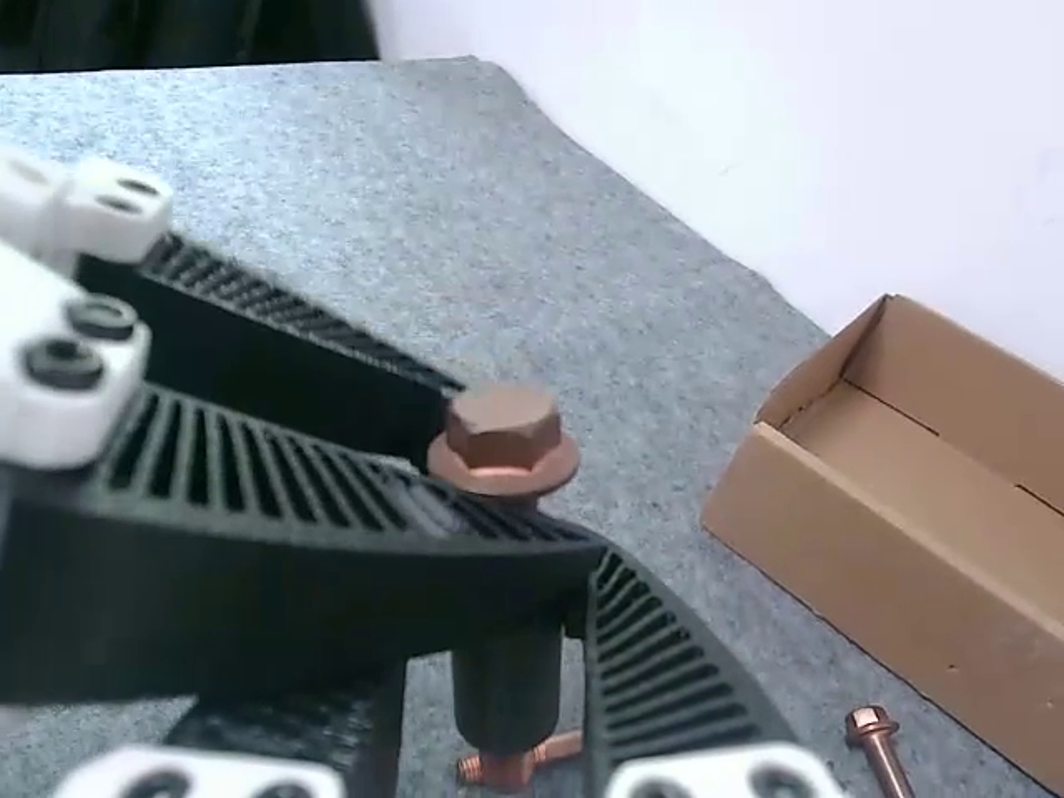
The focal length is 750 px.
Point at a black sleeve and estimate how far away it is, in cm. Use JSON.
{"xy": [504, 674], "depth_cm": 12.7}
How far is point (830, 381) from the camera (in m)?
0.44
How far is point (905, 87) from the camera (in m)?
0.43
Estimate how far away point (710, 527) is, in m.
0.35
